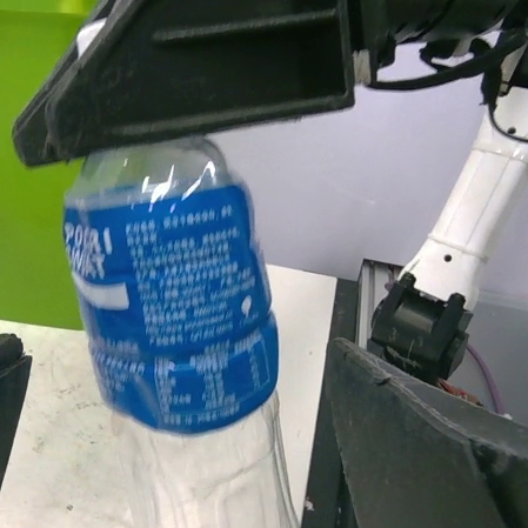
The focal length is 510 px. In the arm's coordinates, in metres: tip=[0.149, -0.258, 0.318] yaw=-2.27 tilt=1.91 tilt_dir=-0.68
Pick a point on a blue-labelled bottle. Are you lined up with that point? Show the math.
Blue-labelled bottle: at (160, 229)
Going straight down, the gripper lands at: (172, 346)
Offset right in the image ≈ -0.004 m
Offset up in the image ≈ -0.002 m
Image right, in the arm's axes = (cos(yaw), sin(yaw)) = (cos(-2.27), sin(-2.27)) = (-0.644, -0.765)
Image up, in the arm's axes = (-sin(yaw), cos(yaw)) = (0.765, -0.644)
Move = offset right × image right + offset up × image up = -0.004 × (-0.644, -0.765) + (-0.002) × (0.765, -0.644) = (0.001, 0.004) m
New position = tip + move = (0.149, -0.258) + (0.001, 0.004) = (0.150, -0.254) m
Length of the move = √(0.001² + 0.004²) = 0.004 m
Lined up (within 0.02 m)? 0.004 < 0.02, so yes
